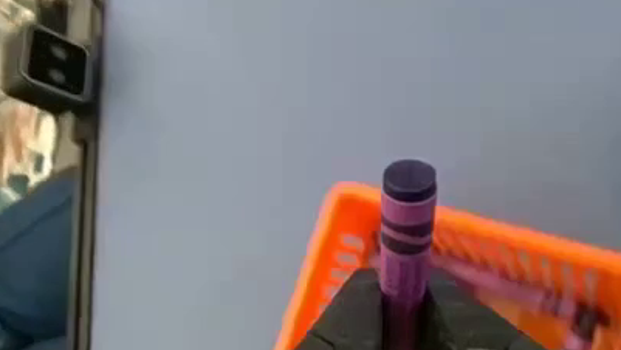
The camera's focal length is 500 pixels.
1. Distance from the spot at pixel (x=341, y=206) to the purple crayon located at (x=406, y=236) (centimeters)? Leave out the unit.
10.5
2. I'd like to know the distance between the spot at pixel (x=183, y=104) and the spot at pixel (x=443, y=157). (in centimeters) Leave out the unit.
17.7
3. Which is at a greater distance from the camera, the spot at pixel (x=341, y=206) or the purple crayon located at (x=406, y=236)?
spot at pixel (x=341, y=206)
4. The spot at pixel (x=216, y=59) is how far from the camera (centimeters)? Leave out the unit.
32.6
